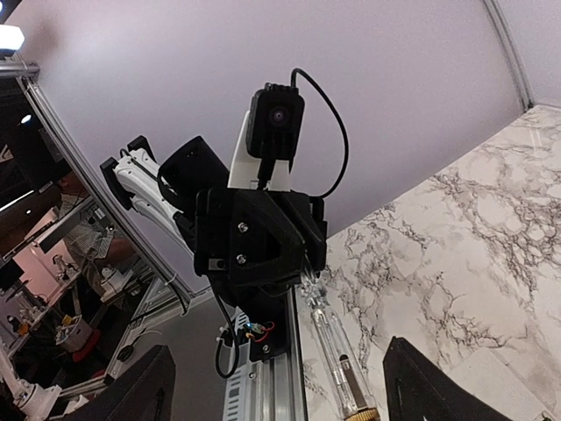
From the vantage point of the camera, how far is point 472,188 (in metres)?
0.45

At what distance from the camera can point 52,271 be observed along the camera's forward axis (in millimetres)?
2908

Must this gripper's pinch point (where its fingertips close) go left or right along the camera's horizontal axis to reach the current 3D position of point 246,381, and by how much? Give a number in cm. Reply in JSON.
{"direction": "left", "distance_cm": 4.2}

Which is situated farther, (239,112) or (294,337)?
(239,112)

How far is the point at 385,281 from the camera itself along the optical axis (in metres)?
0.42

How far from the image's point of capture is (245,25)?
0.53m

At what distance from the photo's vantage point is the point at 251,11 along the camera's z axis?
0.52 metres

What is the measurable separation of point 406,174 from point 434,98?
7.33 inches

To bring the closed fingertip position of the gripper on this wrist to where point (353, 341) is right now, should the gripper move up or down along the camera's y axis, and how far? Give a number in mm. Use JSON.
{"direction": "down", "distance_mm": 122}

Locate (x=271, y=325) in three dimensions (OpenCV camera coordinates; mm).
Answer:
(-4, 185, 453)

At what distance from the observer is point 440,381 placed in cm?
6.3

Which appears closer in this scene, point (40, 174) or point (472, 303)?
point (472, 303)

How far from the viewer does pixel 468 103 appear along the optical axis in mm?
580

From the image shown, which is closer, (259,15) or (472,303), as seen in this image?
(472,303)

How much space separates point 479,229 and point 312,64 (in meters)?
0.43

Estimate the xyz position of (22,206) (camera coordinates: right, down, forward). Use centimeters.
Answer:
(-367.2, -2.4, 335.9)

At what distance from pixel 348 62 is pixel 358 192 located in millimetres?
282

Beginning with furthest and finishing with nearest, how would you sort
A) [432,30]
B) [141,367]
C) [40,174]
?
1. [40,174]
2. [432,30]
3. [141,367]

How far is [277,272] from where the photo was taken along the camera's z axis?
0.16 metres

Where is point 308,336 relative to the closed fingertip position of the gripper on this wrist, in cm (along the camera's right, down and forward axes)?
(4.8, 13.6, 32.1)

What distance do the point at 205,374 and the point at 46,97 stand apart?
0.71 m

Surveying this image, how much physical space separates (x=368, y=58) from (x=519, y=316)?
53.4 centimetres

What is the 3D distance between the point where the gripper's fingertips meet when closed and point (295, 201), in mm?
121

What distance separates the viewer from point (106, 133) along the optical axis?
59.8 centimetres

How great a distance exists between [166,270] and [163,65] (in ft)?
1.58

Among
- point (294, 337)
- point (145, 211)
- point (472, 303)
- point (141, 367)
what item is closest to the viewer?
point (141, 367)

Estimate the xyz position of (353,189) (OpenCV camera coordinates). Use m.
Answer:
(0.177, -0.042, 0.653)
